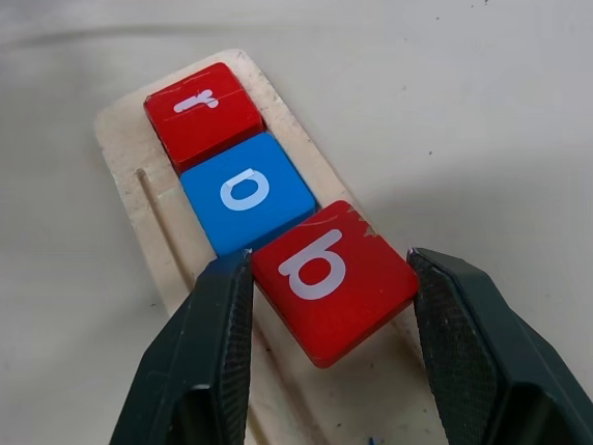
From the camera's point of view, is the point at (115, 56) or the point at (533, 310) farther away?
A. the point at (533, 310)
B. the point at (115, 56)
B
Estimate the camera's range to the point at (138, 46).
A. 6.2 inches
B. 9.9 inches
A
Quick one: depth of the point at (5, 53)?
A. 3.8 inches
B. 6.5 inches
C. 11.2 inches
B
